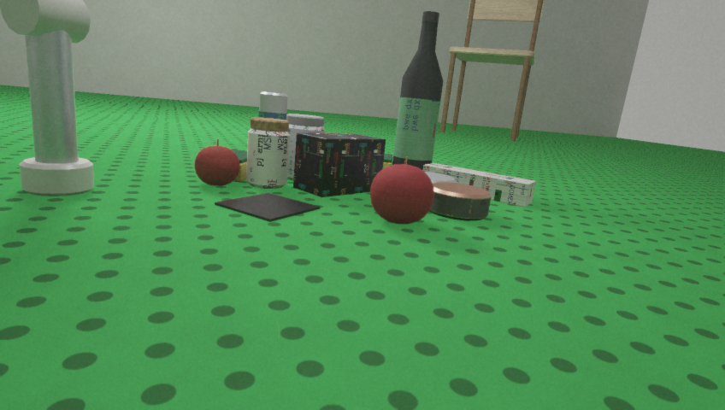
Does the box @ [337, 163] or point [328, 278] sit farther from the camera? The box @ [337, 163].
what is distance of the bottle @ [420, 100] to the camera 30.5 inches.
the depth at the tile @ [268, 207]? 20.3 inches.
